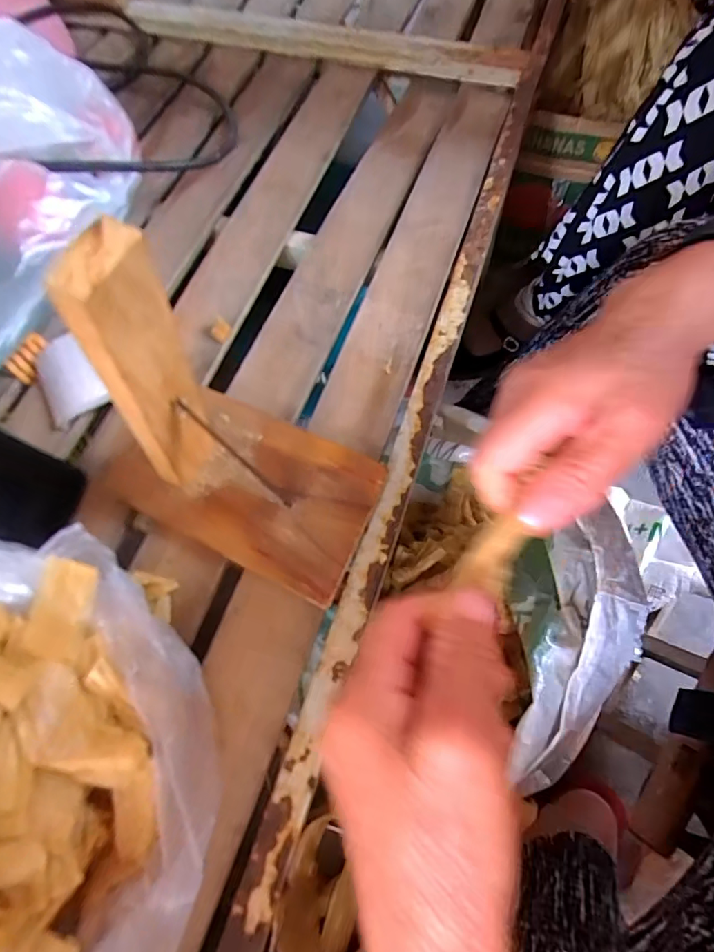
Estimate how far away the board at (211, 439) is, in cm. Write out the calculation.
Opposite edges: (47, 280), (346, 570)
Real size ≈ 23.2 cm
Size in pixels = √((346 - 47)² + (570 - 280)²) = 417 px
Focal length ≈ 490 px
Depth = focal length · real size / size in pixels = 490 · 23.2 / 417 = 27.3 cm
